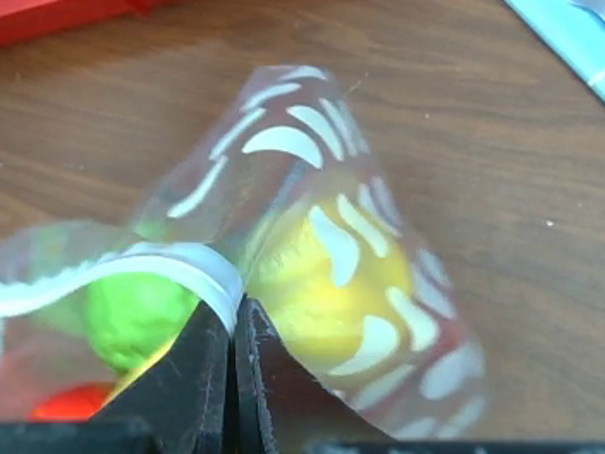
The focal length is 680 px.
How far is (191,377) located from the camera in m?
0.096

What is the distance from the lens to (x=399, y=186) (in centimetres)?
47.1

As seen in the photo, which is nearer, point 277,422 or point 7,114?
point 277,422

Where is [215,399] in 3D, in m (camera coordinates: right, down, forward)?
(-0.012, 0.023, 0.089)

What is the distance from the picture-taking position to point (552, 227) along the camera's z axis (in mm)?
445

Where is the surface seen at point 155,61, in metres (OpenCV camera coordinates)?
(-0.116, -0.131, 0.525)

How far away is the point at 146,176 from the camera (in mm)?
516

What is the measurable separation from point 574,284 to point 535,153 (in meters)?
0.087

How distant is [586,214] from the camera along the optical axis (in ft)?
1.450

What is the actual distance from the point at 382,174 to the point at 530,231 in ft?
0.336

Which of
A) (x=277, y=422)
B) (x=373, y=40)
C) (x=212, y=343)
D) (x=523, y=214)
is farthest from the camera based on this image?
(x=373, y=40)

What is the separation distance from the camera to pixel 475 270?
0.453 metres

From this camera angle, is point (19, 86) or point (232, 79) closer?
point (232, 79)

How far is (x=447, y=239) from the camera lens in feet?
1.507

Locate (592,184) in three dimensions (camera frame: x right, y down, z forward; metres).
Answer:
(0.181, -0.026, 0.443)

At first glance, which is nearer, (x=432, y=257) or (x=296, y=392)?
(x=296, y=392)

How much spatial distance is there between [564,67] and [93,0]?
1.096ft

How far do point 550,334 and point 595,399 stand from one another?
0.046 metres

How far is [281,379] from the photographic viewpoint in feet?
0.318

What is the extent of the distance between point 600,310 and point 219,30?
330 millimetres

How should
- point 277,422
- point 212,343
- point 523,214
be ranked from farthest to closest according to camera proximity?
point 523,214 → point 212,343 → point 277,422

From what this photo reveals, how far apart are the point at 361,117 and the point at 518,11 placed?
12.2cm

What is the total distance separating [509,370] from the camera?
44.2cm
